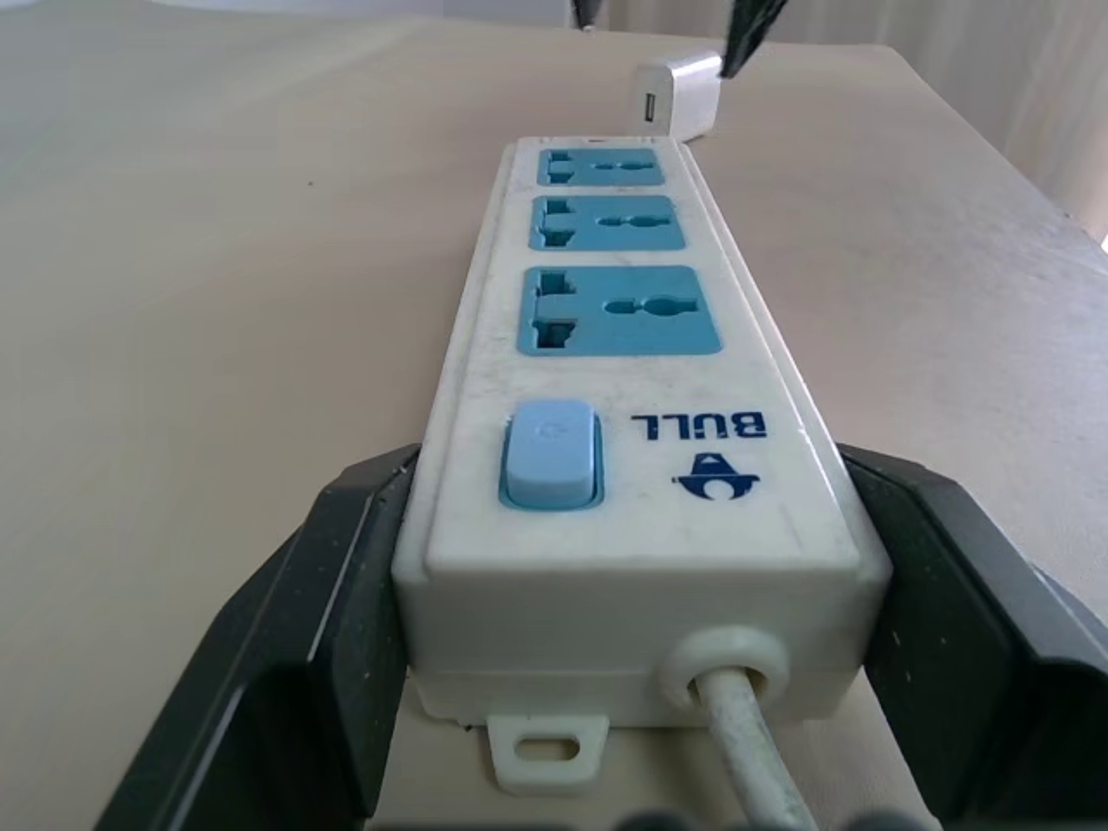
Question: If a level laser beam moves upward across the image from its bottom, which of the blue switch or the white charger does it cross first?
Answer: the blue switch

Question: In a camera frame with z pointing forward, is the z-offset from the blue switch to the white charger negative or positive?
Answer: positive

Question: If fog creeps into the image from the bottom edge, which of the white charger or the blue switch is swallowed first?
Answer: the blue switch

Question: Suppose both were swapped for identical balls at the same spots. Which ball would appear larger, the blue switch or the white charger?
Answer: the blue switch

